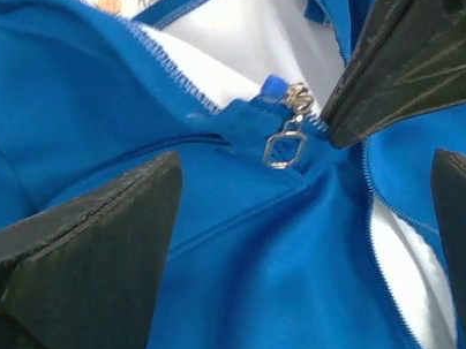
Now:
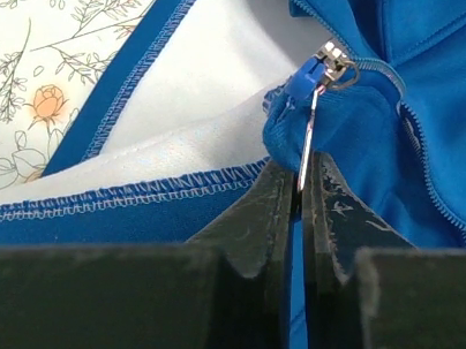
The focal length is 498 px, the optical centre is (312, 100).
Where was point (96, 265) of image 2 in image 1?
on the gripper
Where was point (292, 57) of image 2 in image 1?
[293, 45]
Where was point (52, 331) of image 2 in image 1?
on the gripper
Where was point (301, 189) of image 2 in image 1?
on the gripper
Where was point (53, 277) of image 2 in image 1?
on the gripper
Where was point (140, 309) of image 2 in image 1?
on the gripper
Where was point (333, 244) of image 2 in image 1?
on the gripper
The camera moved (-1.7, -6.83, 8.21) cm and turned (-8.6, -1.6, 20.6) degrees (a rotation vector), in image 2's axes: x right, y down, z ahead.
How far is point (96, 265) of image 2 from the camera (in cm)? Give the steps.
Same point in image 1: it moves with the camera, so can't triangulate
Depth: about 3.2 cm
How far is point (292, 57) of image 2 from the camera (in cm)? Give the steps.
Same point in image 1: (293, 45)
Lens distortion: small
Corrected for the turn = (293, 45) rotated by (8.6, 1.6, -20.6) degrees = (274, -23)
Parallax in y = -23 - 57 = -80 px
Pixels from centre = -23 - 100 = -123 px
Depth = (focal length * move down - pixels from centre * move ahead) / parallax = (498 * (-6.83) - (-123) * 8.21) / (-80) = (-3401.34 - (-1009.83)) / (-80) = -2391.51 / (-80) = 29.9 cm
